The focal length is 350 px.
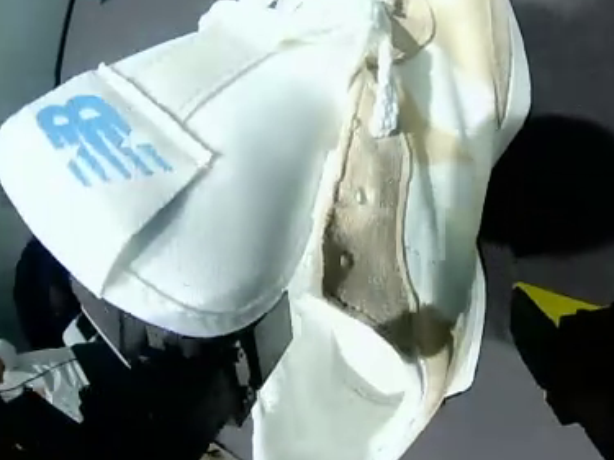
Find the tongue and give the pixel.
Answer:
(339,398)

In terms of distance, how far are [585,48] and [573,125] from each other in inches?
1.51

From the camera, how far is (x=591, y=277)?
125mm

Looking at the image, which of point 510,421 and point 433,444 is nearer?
point 510,421

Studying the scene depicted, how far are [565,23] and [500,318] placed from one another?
0.154m

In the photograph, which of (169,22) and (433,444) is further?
(169,22)

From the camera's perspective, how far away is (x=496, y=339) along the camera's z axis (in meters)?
0.162

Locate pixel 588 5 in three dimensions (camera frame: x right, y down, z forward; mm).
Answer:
(125, -101, 94)

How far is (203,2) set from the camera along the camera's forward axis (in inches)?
9.76

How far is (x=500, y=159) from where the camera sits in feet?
0.463

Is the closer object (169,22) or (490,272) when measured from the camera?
(490,272)

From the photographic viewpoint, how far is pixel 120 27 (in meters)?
0.365

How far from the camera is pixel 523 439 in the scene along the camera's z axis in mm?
164

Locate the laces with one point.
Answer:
(388, 59)

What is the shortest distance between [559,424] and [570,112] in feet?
0.611

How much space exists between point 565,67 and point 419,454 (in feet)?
0.886

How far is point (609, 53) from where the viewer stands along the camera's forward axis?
9.5 cm

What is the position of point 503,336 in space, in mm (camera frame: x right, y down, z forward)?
(100, 62, 160)

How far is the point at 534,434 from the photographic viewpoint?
6.26 inches
